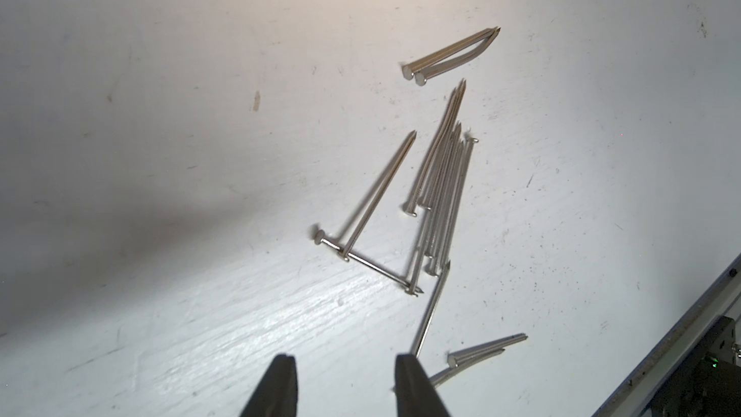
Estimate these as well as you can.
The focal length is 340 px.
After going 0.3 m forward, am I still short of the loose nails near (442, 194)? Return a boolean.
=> false
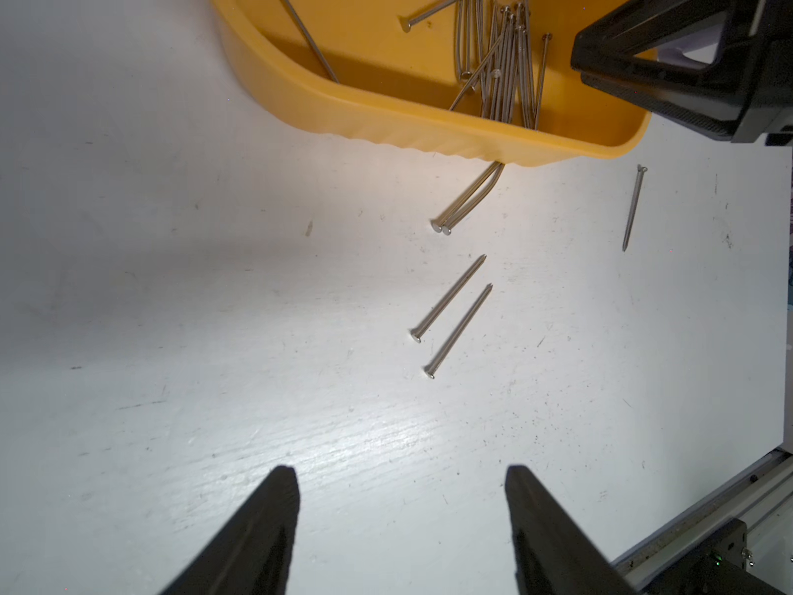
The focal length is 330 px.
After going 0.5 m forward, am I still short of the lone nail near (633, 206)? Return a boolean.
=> false
